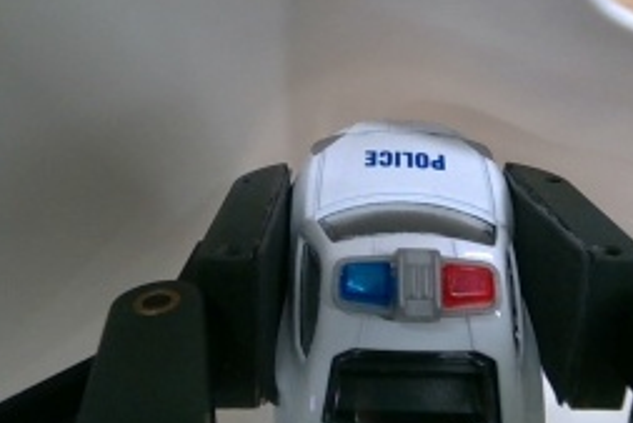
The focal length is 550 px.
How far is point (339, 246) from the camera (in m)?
0.081
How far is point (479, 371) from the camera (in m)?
0.075
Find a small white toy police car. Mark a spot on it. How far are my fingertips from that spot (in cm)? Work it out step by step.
Where the fingertips would meet: pixel (392, 208), depth ≈ 11.2 cm
Small white toy police car: pixel (411, 371), depth ≈ 7.6 cm
Forward = object depth - fingertip depth = 7.6 - 11.2 = -3.6 cm
Right of the fingertips ≈ 0.0 cm
Down from the fingertips ≈ 2.1 cm
Straight-line distance = sqrt(forward^2 + right^2 + down^2) = sqrt((-3.6)^2 + 0.0^2 + 2.1^2) = 4.2 cm
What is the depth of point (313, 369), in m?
0.077
